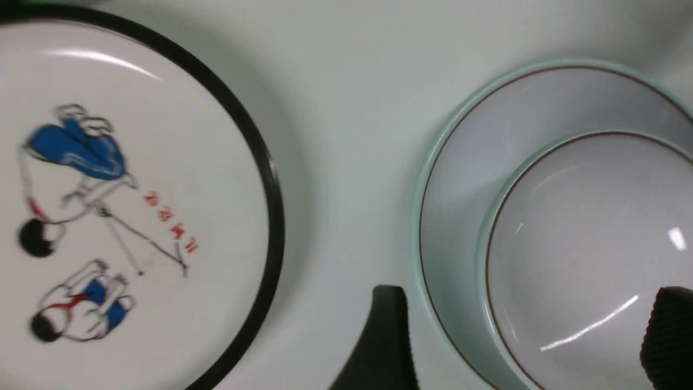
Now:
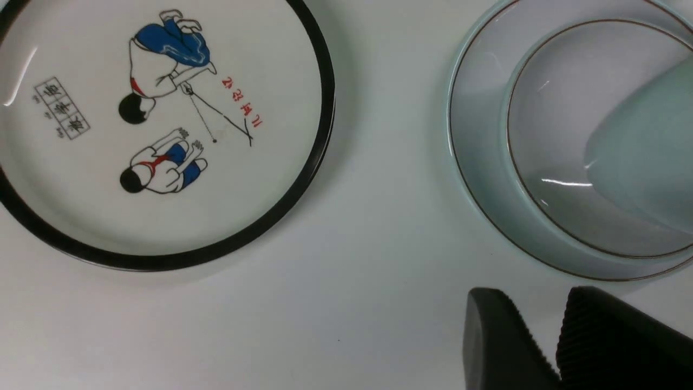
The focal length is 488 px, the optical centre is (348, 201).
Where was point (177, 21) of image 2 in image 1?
[80, 121]
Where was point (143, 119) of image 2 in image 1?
[50, 250]
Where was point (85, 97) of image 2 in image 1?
out of view
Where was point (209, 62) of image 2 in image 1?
[125, 173]
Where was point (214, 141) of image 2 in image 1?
[140, 273]
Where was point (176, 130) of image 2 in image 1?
[93, 262]
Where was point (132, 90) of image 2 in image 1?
[32, 214]
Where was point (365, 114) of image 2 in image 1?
[322, 221]
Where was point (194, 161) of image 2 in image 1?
[117, 300]
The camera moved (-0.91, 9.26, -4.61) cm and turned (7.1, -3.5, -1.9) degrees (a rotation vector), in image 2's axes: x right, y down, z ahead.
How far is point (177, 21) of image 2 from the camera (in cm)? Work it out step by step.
Same point in image 1: (80, 121)
Lens distortion: small
With the camera's turn undone = (80, 121) rotated by (-7.1, 3.5, 1.9) degrees = (122, 176)
Parallax in y = 176 - 21 = 155 px
Pixels from centre = 176 - 201 = -25 px
Depth = (focal length * move down - pixels from centre * move ahead) / parallax = (488 * 9.26 - (-25) * (-4.61)) / 155 = (4518.88 - 115.25) / 155 = 4403.63 / 155 = 28.4 cm
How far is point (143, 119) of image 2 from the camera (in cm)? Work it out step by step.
Same point in image 1: (50, 250)
Lens distortion: small
With the camera's turn undone = (50, 250) rotated by (-7.1, 3.5, 1.9) degrees = (82, 300)
Parallax in y = 300 - 119 = 181 px
Pixels from centre = 300 - 201 = 99 px
Depth = (focal length * move down - pixels from centre * move ahead) / parallax = (488 * 9.26 - 99 * (-4.61)) / 181 = (4518.88 - (-456.39)) / 181 = 4975.27 / 181 = 27.5 cm
